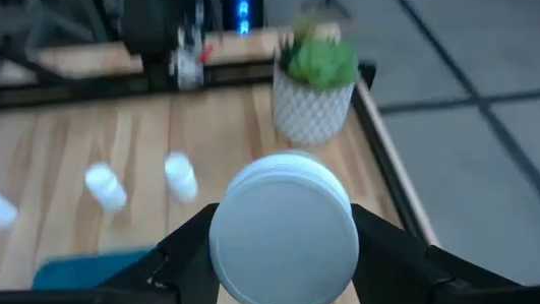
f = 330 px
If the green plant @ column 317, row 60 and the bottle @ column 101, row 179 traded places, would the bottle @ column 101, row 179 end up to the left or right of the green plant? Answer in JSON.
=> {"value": "right"}
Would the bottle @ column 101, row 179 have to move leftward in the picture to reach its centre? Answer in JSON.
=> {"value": "no"}
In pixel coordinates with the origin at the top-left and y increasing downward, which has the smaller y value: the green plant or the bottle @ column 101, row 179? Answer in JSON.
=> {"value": "the green plant"}
